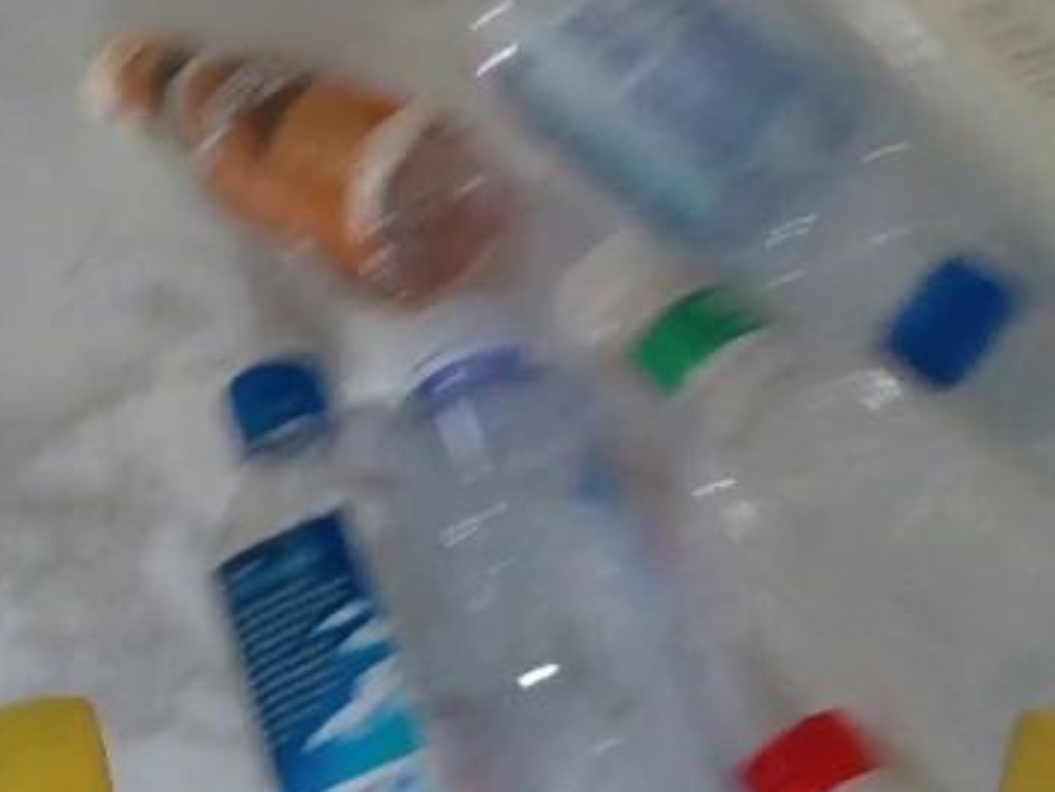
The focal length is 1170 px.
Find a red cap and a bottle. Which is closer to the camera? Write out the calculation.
Red cap: at (816, 757), depth ≈ 26.6 cm
Bottle: at (342, 170), depth ≈ 30.6 cm
Comparison: 26.6 < 30.6
Answer: red cap
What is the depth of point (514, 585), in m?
0.285
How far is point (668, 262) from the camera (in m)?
0.299
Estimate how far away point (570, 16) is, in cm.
30.4
